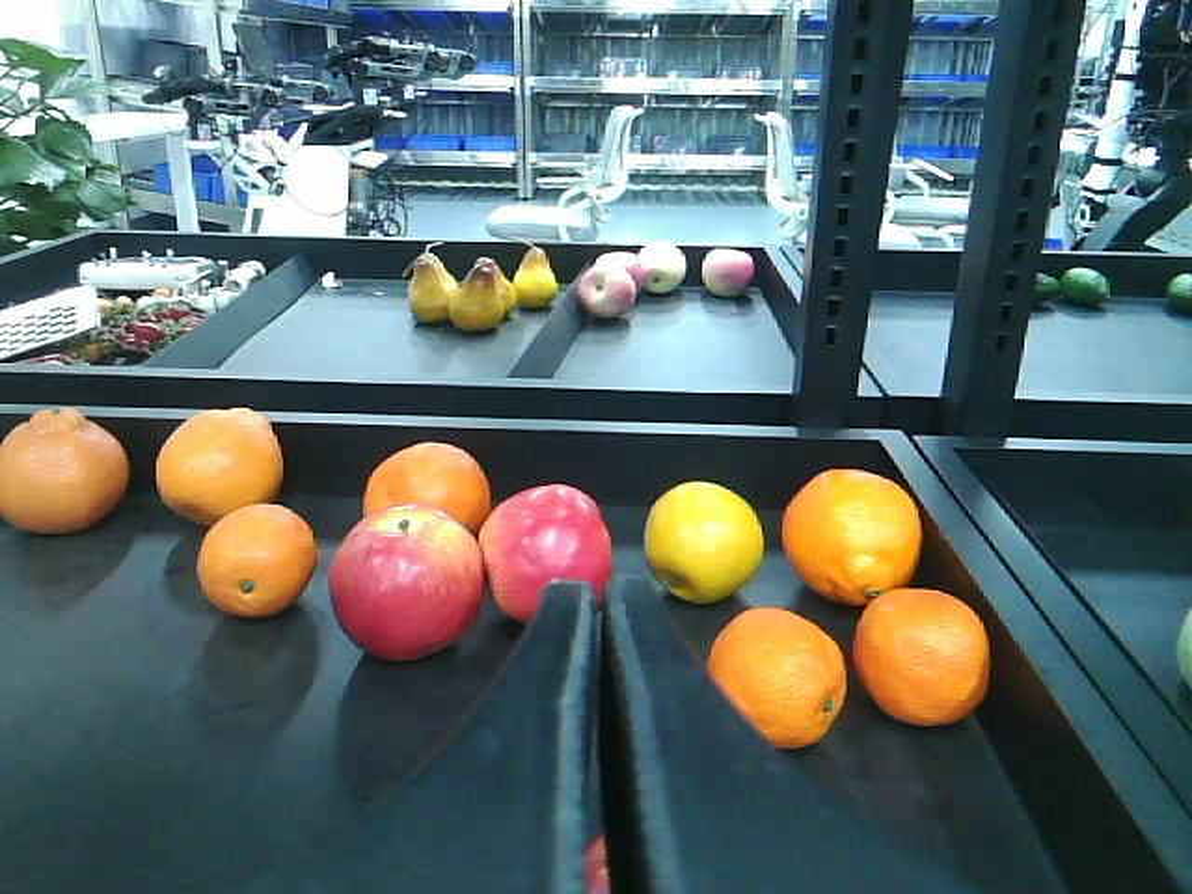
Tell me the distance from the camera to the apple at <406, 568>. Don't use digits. fifty-five centimetres
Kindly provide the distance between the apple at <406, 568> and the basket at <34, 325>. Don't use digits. eighty-four centimetres
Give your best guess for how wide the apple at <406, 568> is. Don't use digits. nine centimetres
